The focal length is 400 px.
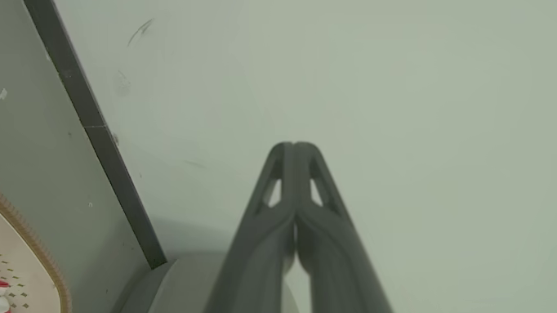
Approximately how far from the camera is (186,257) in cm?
76.4

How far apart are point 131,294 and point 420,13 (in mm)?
669

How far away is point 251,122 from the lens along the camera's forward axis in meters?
0.642

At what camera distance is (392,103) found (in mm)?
577

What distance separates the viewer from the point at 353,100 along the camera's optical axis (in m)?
0.587

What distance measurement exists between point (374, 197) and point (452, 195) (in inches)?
5.02

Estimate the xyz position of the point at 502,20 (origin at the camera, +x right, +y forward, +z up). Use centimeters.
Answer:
(28.6, 47.1, 17.2)

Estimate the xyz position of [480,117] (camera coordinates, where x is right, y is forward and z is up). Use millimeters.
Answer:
(294, 560, 56)

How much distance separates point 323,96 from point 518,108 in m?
0.278

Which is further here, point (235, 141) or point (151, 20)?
point (235, 141)

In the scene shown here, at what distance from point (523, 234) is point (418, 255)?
0.182 metres

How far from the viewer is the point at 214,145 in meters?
0.684

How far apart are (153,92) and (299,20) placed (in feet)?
0.882

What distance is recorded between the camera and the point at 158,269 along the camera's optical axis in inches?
30.07

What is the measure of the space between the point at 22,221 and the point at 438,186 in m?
0.564

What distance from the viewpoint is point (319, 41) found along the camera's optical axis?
0.539 m

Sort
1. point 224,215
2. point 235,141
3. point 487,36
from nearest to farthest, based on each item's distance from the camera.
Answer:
point 487,36 < point 235,141 < point 224,215

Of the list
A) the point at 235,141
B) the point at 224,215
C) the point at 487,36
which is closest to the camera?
the point at 487,36

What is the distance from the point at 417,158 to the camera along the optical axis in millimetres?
627

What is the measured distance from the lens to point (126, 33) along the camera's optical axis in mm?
583

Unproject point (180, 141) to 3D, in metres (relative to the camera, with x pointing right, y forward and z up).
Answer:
(-0.167, 0.693, 0.026)

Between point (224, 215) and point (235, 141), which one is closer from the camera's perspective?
point (235, 141)

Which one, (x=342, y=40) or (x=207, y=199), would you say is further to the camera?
(x=207, y=199)
